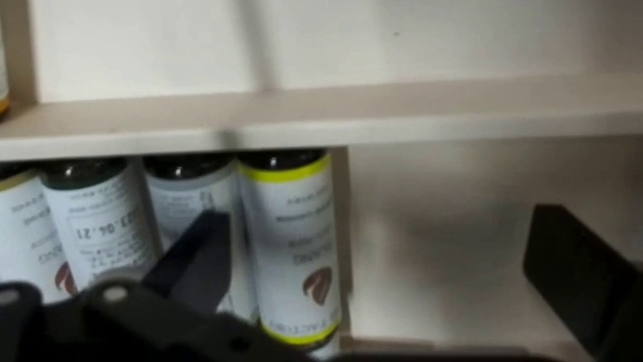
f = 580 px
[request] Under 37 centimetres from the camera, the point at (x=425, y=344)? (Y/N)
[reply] Y
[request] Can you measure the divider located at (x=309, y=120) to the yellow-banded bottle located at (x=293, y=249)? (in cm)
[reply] ~3.4 centimetres
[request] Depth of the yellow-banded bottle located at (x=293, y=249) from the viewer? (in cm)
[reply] ~15.2 centimetres
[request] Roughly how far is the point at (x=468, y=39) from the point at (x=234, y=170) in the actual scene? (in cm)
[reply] ~6.7 centimetres
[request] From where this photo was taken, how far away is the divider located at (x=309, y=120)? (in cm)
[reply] ~14.0 centimetres
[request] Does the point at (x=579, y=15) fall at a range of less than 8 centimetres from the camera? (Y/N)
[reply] N
